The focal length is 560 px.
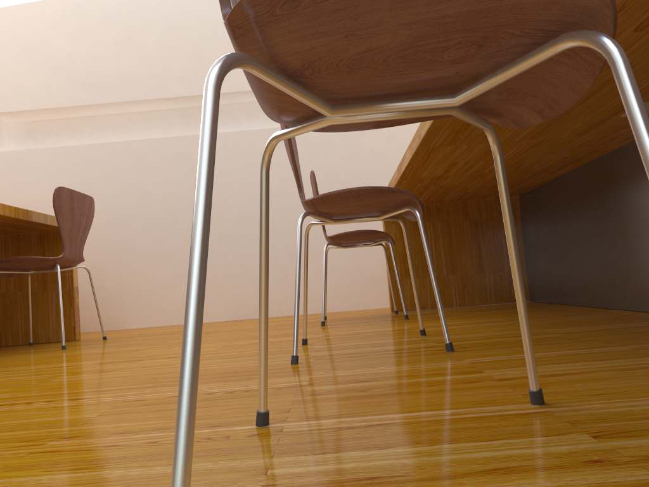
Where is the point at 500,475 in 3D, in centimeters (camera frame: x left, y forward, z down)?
(-15, 49, 20)

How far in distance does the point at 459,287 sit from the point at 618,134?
1.37 meters

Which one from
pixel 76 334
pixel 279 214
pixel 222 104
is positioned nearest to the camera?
pixel 76 334

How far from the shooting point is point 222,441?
68 centimetres

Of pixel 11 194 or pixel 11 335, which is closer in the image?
pixel 11 335

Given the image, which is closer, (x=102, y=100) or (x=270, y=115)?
(x=270, y=115)

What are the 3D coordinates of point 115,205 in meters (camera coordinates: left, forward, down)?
(1.34, 3.61, -0.25)

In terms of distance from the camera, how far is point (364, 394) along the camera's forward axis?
887 millimetres

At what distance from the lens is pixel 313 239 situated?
3.57 m

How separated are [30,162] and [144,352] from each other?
7.80 feet

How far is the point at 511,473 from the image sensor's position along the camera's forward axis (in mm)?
490

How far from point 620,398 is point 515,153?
1.28m

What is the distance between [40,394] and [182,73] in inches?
114

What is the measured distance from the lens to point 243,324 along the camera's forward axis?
2964mm

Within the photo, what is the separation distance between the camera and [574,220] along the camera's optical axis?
2.31 meters

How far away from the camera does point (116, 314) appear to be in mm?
3561

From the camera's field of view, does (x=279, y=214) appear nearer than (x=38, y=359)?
No

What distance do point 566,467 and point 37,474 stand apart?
533 mm

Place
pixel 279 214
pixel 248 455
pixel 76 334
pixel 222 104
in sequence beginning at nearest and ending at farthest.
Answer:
pixel 248 455, pixel 76 334, pixel 279 214, pixel 222 104

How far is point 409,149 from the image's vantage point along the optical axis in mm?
1822

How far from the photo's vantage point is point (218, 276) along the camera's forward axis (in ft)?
11.7

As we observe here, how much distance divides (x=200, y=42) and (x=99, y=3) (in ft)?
2.40

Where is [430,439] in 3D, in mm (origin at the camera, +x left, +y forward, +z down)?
(-116, 613, 213)
